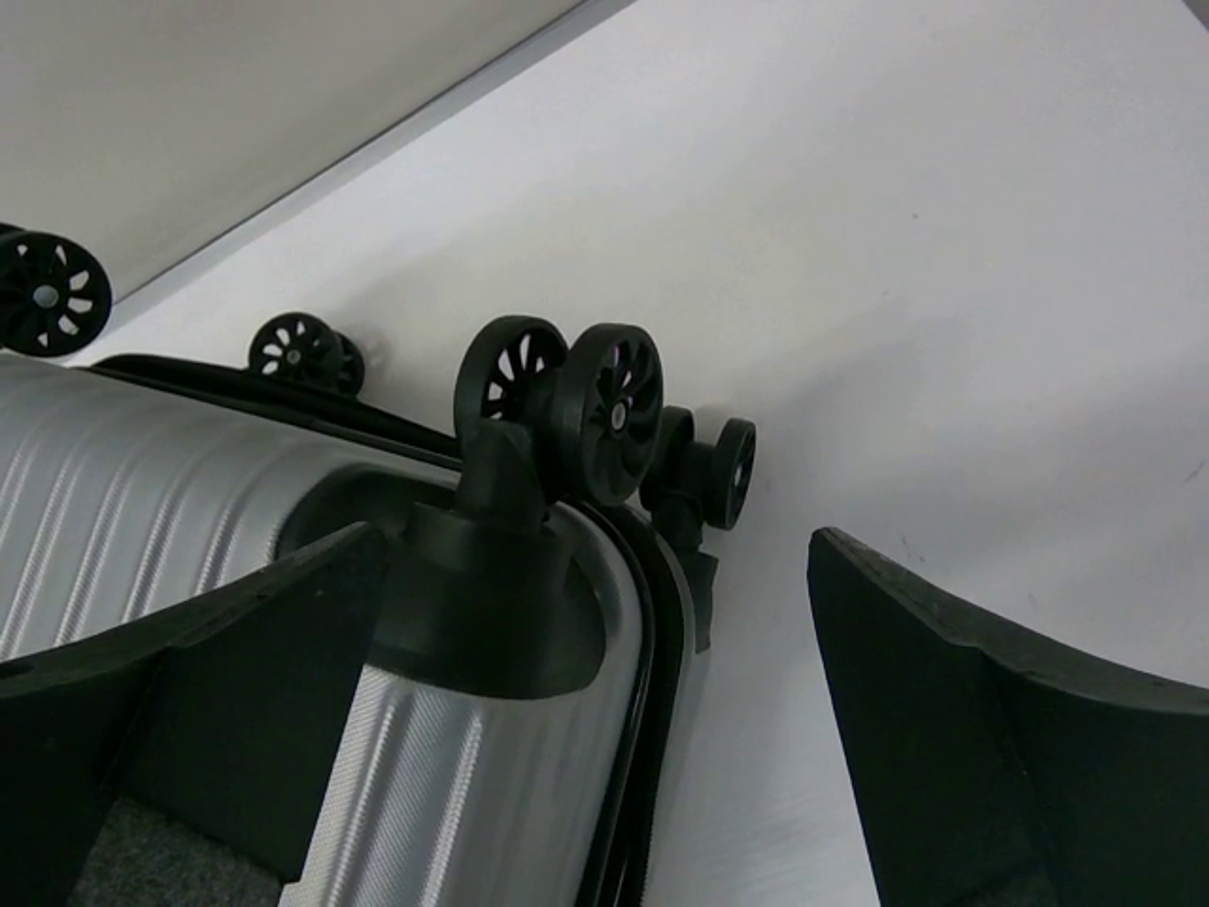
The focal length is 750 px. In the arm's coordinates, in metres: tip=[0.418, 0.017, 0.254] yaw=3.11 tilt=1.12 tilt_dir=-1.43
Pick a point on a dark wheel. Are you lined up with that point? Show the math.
Dark wheel: pixel (510, 363)
Going straight down, the gripper lands at: (766, 582)
Offset right in the picture ≈ -0.048 m
Offset up in the picture ≈ 0.061 m
Picture right, in the arm's axes = (cos(yaw), sin(yaw)) = (cos(3.11), sin(3.11)) = (-1.000, 0.032)
Picture up, in the arm's axes = (-sin(yaw), cos(yaw)) = (-0.032, -1.000)
Move = offset right × picture right + offset up × picture up = -0.048 × (-1.000, 0.032) + 0.061 × (-0.032, -1.000) = (0.046, -0.063) m
New position = tip + move = (0.418, 0.017) + (0.046, -0.063) = (0.464, -0.046) m
Distance to move = √(0.046² + (-0.063)²) = 0.078 m
Lined up (within 0.02 m)? 0.078 ≥ 0.02, so no
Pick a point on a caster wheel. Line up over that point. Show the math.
Caster wheel: pixel (295, 348)
Going straight down, the gripper lands at: (766, 582)
Offset right in the picture ≈ -0.255 m
Offset up in the picture ≈ 0.133 m
Picture right, in the arm's axes = (cos(yaw), sin(yaw)) = (cos(3.11), sin(3.11)) = (-1.000, 0.032)
Picture up, in the arm's axes = (-sin(yaw), cos(yaw)) = (-0.032, -1.000)
Move = offset right × picture right + offset up × picture up = -0.255 × (-1.000, 0.032) + 0.133 × (-0.032, -1.000) = (0.251, -0.141) m
New position = tip + move = (0.418, 0.017) + (0.251, -0.141) = (0.669, -0.124) m
Distance to move = √(0.251² + (-0.141)²) = 0.288 m
Lined up to begin with (within 0.02 m)? 0.288 ≥ 0.02, so no
